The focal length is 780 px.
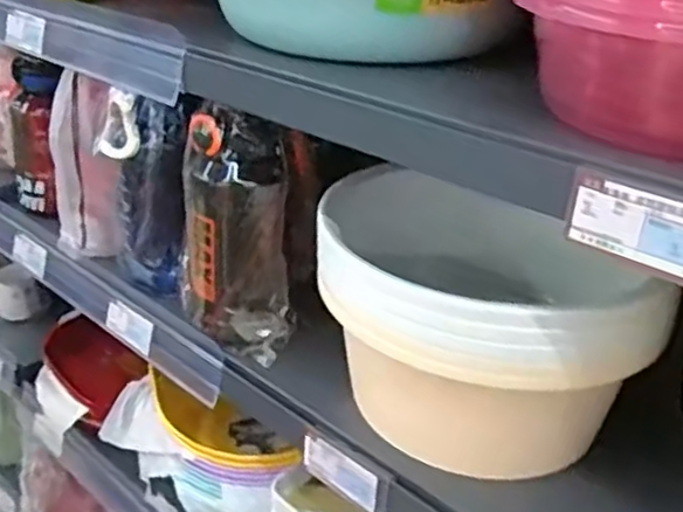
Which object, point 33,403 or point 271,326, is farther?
point 33,403

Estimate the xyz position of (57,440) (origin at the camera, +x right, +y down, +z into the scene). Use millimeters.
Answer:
(-369, 238, 1012)

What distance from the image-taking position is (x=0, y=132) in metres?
0.986

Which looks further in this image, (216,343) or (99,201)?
(99,201)

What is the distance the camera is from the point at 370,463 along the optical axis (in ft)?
2.030

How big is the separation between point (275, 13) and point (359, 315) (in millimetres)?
248

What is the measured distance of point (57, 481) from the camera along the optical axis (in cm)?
107.9

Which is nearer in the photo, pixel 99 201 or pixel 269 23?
pixel 269 23

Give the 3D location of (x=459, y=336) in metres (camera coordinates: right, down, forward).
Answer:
(0.074, 0.050, 0.504)

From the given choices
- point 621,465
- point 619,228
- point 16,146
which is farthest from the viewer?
point 16,146

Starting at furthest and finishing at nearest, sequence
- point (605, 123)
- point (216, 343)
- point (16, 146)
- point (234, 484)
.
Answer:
point (16, 146), point (234, 484), point (216, 343), point (605, 123)

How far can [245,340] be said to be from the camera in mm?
712

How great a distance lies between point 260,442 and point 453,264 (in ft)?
1.063

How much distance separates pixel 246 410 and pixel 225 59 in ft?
1.549

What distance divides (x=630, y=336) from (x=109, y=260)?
1.843ft

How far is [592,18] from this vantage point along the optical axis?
0.413 metres

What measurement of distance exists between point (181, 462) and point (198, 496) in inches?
1.58

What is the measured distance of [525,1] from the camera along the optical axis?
1.434ft

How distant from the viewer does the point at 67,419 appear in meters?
0.977

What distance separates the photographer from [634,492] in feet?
1.950

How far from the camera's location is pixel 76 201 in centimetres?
82.2

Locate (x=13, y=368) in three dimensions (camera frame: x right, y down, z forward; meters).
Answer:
(-0.473, 0.162, 1.110)

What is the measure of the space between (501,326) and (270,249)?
0.258 metres
